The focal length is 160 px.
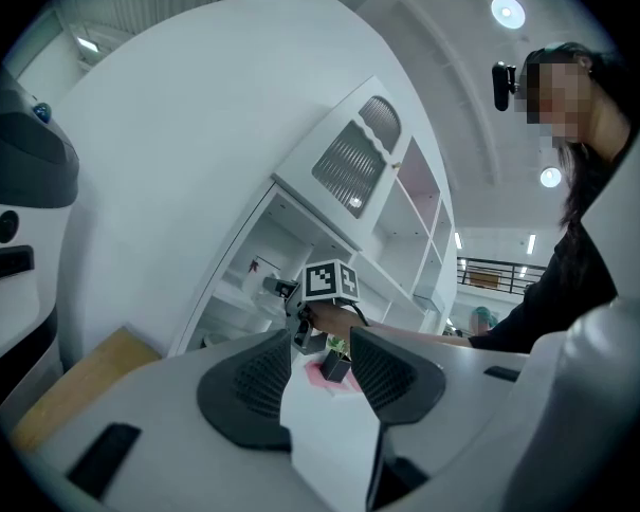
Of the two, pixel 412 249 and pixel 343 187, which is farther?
pixel 412 249

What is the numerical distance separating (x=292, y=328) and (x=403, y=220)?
689 mm

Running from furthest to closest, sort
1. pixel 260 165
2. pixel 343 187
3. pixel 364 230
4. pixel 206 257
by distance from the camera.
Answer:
1. pixel 364 230
2. pixel 343 187
3. pixel 260 165
4. pixel 206 257

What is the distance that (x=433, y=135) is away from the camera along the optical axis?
126.9cm

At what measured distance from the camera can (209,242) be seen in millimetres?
261

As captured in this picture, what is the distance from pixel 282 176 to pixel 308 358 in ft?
2.435

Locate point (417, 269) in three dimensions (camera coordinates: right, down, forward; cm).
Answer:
(44.9, 6.2, 67.4)

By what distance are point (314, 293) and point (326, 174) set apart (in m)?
0.276

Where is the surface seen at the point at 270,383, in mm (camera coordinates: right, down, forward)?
(-26, 69, 71)

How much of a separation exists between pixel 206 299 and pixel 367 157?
0.546 meters

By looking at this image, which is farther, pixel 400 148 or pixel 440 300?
pixel 440 300

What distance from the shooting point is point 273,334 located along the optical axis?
0.272 ft

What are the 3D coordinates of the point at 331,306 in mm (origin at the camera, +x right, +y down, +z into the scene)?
(20, 87, 267)

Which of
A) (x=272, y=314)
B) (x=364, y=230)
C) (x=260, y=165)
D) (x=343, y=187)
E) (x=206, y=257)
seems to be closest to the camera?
(x=206, y=257)

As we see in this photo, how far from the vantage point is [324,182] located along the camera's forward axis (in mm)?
353

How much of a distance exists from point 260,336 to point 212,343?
0.417 metres

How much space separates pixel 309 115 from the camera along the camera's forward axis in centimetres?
41.4

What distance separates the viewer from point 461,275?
137.86 inches

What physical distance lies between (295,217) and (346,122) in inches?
12.20

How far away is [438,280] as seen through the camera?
0.826 metres

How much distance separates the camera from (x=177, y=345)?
23.1 centimetres

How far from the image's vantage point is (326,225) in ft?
1.261

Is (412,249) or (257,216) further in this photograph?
(412,249)
